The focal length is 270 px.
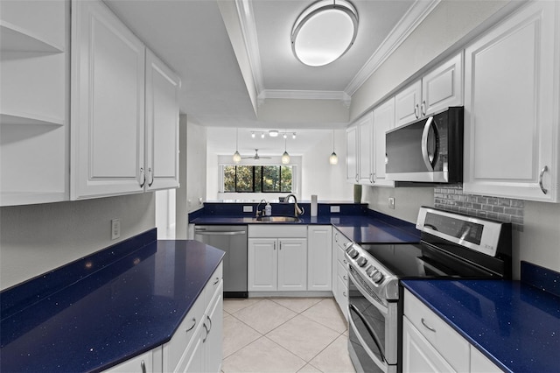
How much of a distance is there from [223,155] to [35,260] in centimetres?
1019

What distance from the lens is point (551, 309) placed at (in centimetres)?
112

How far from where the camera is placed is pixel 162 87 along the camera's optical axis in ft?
5.61

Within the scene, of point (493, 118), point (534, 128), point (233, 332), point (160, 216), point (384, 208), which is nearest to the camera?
point (534, 128)

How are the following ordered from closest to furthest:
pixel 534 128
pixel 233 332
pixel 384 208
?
pixel 534 128 < pixel 233 332 < pixel 384 208

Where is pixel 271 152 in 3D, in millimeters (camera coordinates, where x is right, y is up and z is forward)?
(-310, 1257, 10219)

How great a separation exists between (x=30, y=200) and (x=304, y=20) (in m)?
1.37

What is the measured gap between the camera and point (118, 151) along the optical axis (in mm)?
1260

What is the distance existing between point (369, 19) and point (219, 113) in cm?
179

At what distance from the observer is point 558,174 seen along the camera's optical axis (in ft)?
3.20

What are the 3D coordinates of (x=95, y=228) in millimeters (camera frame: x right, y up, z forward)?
(-1018, -230, 1514)

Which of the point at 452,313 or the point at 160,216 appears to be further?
the point at 160,216

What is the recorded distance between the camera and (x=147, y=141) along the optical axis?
1534mm

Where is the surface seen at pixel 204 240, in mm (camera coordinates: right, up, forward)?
(-903, -642, 3266)

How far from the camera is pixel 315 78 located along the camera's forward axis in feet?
9.55

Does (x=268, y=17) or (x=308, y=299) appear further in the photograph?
(x=308, y=299)

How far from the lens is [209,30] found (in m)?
1.38

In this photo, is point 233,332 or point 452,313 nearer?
point 452,313

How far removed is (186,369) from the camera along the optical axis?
1.17m

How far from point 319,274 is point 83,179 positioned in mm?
2760

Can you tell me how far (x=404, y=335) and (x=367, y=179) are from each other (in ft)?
5.40

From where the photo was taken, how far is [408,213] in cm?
265

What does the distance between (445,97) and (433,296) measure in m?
1.09
